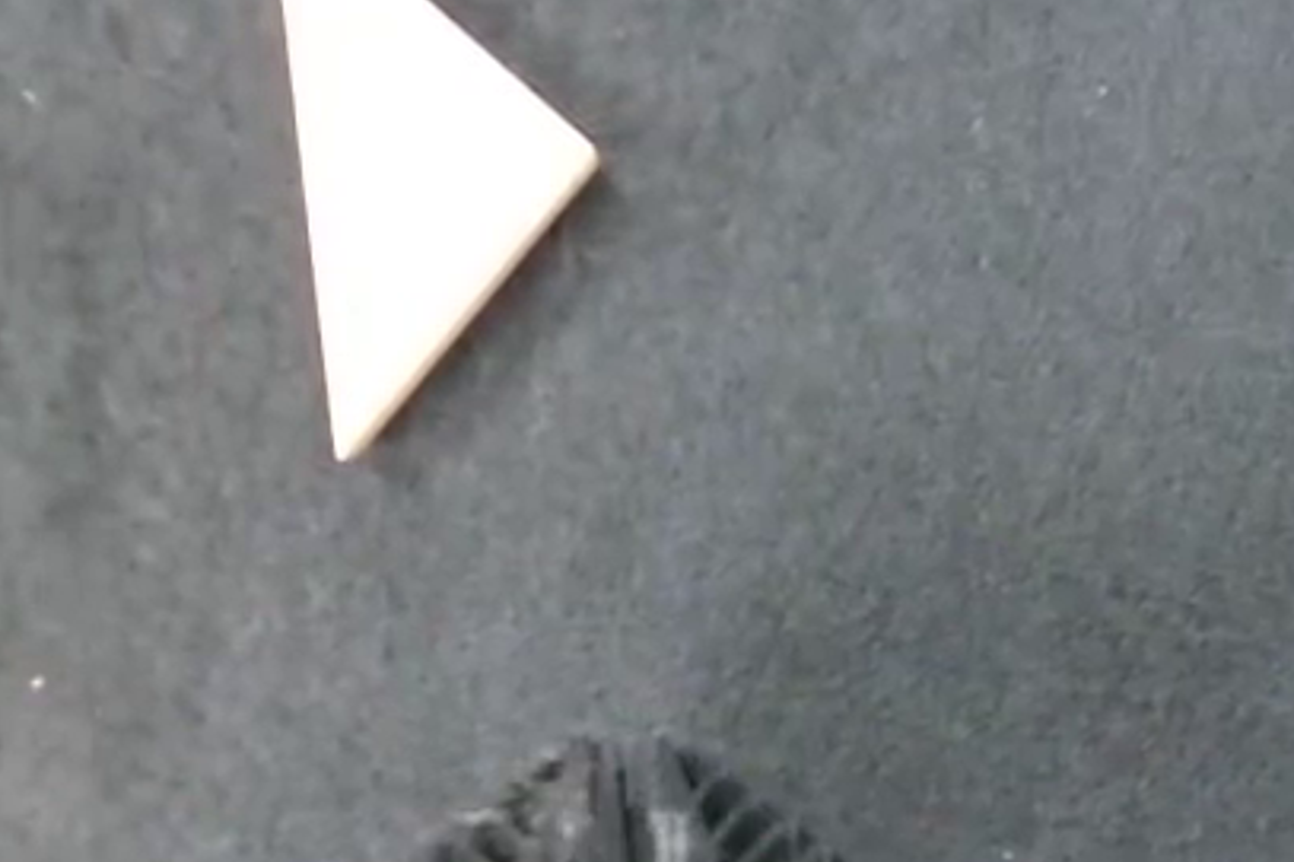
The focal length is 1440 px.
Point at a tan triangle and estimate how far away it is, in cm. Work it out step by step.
Position in the image: (402, 157)
Opposite edges: (298, 163), (580, 130)
Size in the image = √((580 − 298)² + (163 − 130)²) = 284 px
Physical size ≈ 2.4 cm
Depth = focal length × physical size ÷ size in the image = 1440 × 2.4 ÷ 284 = 12.2 cm
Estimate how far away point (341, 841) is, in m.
0.14
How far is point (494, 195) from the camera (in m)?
0.12
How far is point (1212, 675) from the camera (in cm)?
13.8
